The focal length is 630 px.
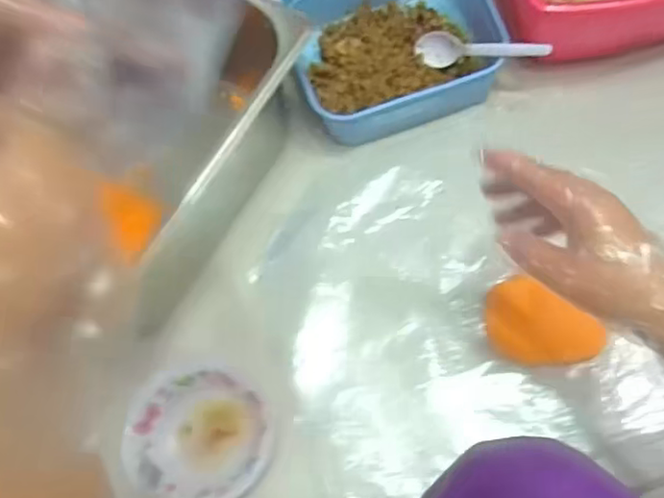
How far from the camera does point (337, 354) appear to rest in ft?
1.87

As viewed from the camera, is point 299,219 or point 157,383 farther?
point 299,219

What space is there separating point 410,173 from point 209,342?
0.808ft

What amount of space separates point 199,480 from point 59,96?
1.417 ft

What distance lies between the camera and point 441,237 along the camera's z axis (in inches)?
23.52

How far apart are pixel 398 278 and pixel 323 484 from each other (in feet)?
0.64

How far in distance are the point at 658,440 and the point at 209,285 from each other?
16.43 inches

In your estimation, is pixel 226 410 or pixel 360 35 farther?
pixel 360 35

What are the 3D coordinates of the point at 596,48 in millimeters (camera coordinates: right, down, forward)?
(272, -206, 623)

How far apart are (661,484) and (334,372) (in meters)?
0.29

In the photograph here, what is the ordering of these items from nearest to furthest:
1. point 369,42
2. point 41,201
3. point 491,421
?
point 41,201, point 491,421, point 369,42

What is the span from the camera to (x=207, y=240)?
597 mm

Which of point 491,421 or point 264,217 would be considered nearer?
point 491,421

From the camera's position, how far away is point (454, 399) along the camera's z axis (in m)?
0.54

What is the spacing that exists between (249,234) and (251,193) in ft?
0.13

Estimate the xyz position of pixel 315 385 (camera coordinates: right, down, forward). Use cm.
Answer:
(-1.2, 12.0, 56.0)

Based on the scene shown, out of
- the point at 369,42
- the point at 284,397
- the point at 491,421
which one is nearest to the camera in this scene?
the point at 491,421

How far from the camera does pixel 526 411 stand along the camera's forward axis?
1.731 feet

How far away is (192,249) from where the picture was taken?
58.7 cm

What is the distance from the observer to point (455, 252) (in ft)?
1.94

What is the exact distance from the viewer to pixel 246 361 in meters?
0.59

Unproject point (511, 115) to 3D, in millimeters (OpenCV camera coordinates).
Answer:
(182, -134, 620)

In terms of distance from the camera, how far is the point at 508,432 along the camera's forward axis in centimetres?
52.6
